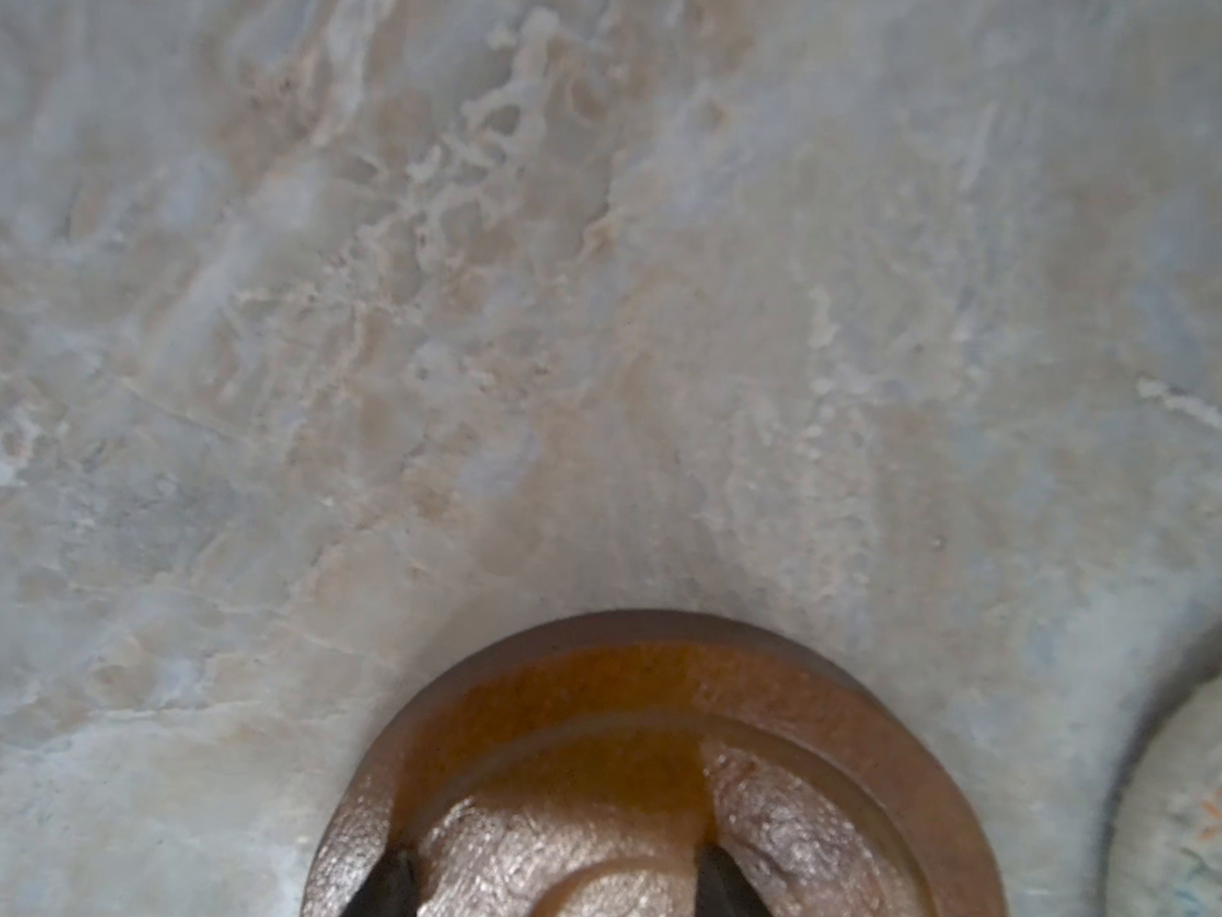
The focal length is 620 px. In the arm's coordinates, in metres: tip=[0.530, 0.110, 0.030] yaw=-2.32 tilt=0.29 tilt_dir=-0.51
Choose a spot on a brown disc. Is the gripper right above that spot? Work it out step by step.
Brown disc: pixel (623, 737)
Going straight down, the gripper lands at: (534, 873)
Gap right in the picture ≈ 0.014 m
Gap up in the picture ≈ 0.022 m
Picture right, in the arm's axes = (cos(yaw), sin(yaw)) = (cos(-2.32), sin(-2.32)) = (-0.681, -0.732)
Picture up, in the arm's axes = (-sin(yaw), cos(yaw)) = (0.732, -0.681)
Move = gap right · picture right + gap up · picture up = 0.014 · (-0.681, -0.732) + 0.022 · (0.732, -0.681) = (0.007, -0.025) m
Goal = tip + move = (0.530, 0.110) + (0.007, -0.025) = (0.537, 0.085) m
Length of the move = √(0.007² + (-0.025)²) = 0.026 m
Lined up (within 0.02 m)? 0.026 ≥ 0.02, so no
